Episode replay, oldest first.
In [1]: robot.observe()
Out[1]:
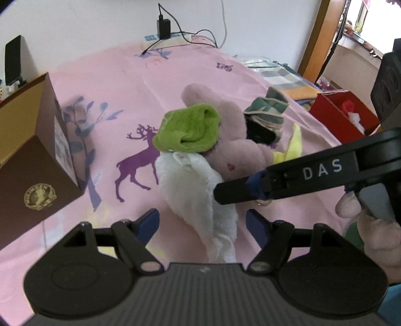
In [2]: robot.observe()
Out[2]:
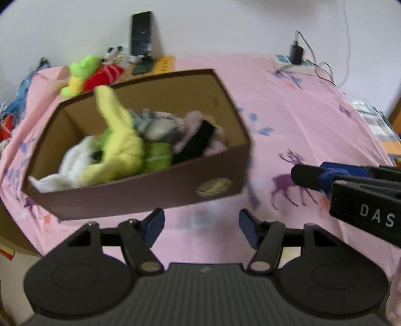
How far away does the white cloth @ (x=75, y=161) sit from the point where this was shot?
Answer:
I'd say 0.203 meters.
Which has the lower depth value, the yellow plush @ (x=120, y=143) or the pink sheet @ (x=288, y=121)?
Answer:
Looks like the yellow plush.
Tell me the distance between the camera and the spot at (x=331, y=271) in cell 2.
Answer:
Estimated at 0.049 meters.
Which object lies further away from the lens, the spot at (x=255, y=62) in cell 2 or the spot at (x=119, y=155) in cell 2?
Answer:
The spot at (x=255, y=62) in cell 2 is more distant.
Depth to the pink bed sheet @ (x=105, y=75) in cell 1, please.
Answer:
Roughly 0.380 meters.
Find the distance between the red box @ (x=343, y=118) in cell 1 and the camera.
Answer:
I'd estimate 0.384 meters.
